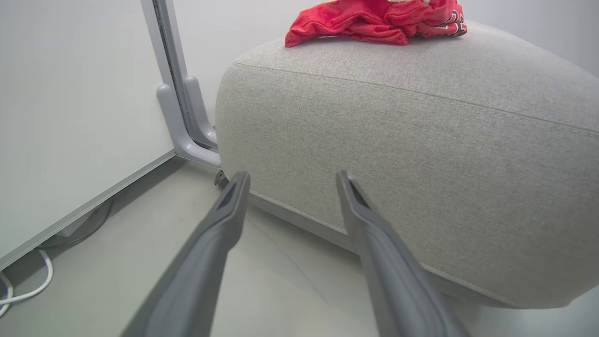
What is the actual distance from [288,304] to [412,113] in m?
0.353

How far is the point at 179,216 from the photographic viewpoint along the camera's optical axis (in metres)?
0.526

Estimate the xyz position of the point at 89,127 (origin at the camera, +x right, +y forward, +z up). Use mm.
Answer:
(-393, 412, 64)

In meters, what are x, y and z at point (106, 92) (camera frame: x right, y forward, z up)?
(-0.370, 0.424, 0.132)

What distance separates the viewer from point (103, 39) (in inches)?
15.46

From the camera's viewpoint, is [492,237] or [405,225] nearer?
[492,237]

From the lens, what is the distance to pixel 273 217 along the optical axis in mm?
529

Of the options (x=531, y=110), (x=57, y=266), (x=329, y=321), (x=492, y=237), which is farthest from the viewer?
(x=57, y=266)

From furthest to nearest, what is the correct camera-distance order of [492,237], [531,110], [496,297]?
[496,297]
[492,237]
[531,110]

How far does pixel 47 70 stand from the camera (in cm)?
33.6

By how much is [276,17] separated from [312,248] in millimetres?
793

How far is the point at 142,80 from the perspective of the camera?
0.480m

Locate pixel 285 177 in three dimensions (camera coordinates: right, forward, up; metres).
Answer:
(-0.022, 0.354, -0.025)

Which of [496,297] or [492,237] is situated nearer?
[492,237]

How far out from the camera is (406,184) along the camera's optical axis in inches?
10.28

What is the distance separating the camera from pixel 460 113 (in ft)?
0.728

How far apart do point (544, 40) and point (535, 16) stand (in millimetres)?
111

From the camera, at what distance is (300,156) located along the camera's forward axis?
31.9cm

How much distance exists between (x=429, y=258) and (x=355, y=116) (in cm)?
20.8

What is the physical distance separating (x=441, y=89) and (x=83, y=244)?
683 millimetres

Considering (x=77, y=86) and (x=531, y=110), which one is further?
(x=77, y=86)

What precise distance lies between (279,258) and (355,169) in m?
0.269

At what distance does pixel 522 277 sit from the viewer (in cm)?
24.2
